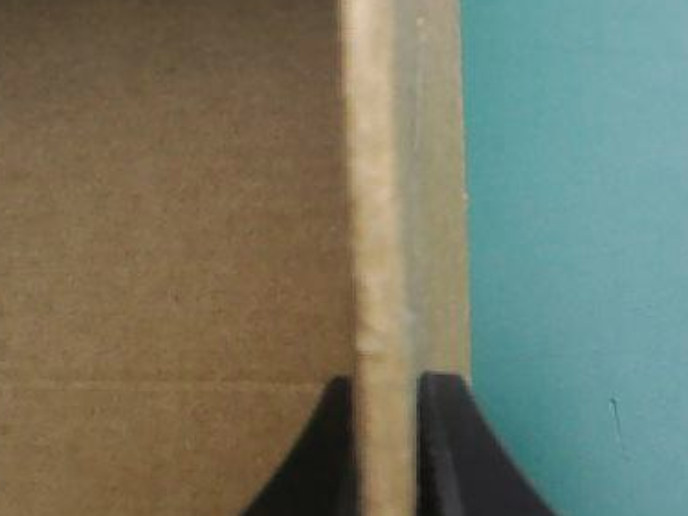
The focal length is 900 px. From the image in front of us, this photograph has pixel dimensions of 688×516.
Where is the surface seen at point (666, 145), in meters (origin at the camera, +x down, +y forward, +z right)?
(-0.048, 0.383, 0.139)

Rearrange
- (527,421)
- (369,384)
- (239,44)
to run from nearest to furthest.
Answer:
(369,384), (239,44), (527,421)

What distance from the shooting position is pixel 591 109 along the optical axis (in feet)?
1.305

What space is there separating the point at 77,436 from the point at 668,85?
309 millimetres

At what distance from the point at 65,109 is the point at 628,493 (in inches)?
10.31

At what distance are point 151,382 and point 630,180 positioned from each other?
10.53 inches

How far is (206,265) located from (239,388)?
0.024 m

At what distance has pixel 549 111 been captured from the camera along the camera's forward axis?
403mm

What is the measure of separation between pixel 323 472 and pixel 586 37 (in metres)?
0.358

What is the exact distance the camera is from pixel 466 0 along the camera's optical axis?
0.434 metres

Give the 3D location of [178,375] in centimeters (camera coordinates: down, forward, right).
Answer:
(2.2, 17.4, -3.1)

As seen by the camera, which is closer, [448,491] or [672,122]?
[448,491]

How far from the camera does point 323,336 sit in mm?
172

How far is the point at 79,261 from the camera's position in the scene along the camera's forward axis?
6.80 inches

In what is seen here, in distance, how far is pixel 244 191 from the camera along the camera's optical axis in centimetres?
16.7

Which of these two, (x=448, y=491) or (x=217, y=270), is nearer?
(x=448, y=491)

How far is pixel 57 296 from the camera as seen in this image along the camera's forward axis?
174 mm

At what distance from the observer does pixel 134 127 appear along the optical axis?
0.168 meters

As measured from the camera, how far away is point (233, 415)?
0.572ft

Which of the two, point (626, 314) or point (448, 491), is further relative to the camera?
point (626, 314)

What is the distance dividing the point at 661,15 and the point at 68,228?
0.320 m

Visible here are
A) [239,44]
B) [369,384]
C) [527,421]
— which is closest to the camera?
[369,384]

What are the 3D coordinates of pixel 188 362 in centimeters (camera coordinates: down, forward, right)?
(1.9, 17.3, -2.9)
